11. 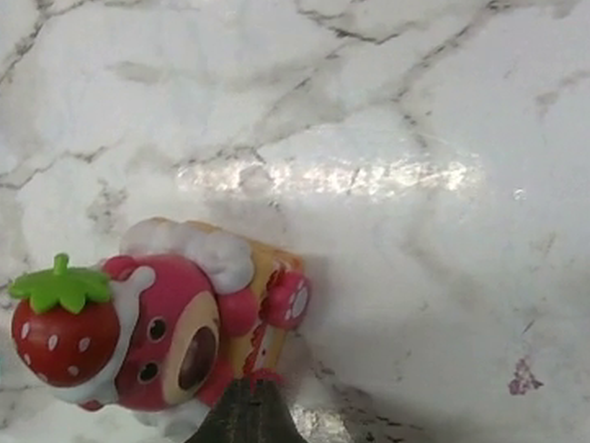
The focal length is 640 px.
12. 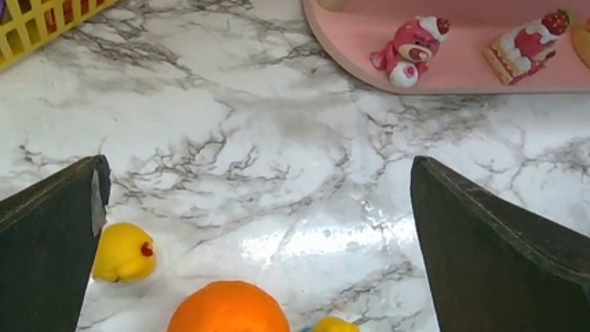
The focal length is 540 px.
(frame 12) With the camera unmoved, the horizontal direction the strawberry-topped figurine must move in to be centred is left.
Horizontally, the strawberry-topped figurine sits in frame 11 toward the left.
